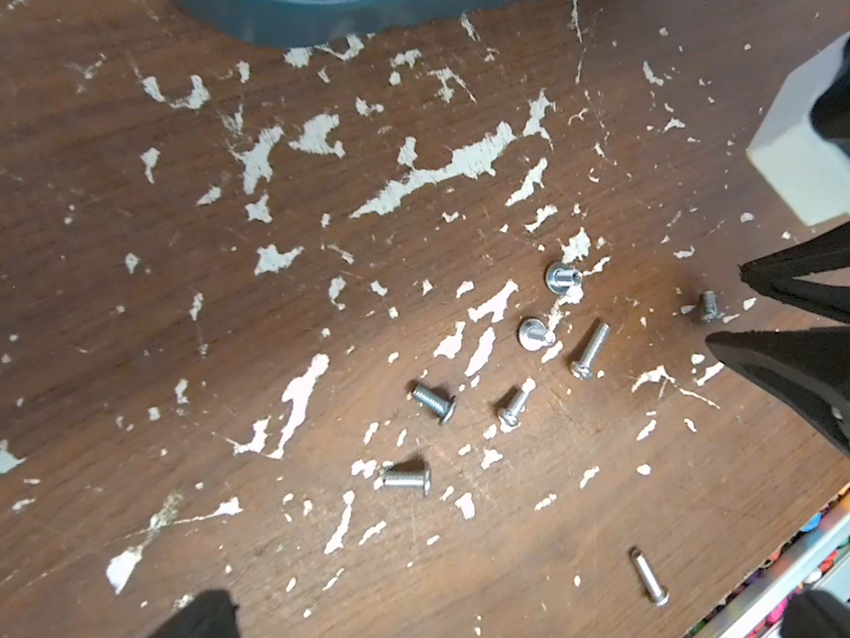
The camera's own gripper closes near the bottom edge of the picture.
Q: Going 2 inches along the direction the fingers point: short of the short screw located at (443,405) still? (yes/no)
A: Yes
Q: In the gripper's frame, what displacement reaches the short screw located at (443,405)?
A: Left by 0.8 inches, down by 1.4 inches and forward by 4.0 inches
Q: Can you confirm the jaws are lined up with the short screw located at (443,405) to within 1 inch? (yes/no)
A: No
